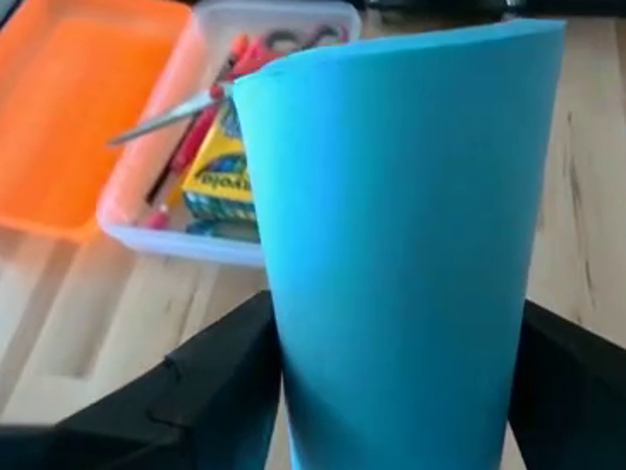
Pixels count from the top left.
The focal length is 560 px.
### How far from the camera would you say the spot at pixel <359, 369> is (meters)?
0.079 m from the camera.

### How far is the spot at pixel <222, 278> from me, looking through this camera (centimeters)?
The spot at pixel <222, 278> sits about 36.0 cm away.

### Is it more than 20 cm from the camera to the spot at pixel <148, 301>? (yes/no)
Yes.

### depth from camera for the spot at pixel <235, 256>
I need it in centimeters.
Close to 35.1 cm.

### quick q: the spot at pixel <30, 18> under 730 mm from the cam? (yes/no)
Yes.

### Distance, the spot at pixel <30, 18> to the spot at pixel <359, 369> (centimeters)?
~50.3 cm

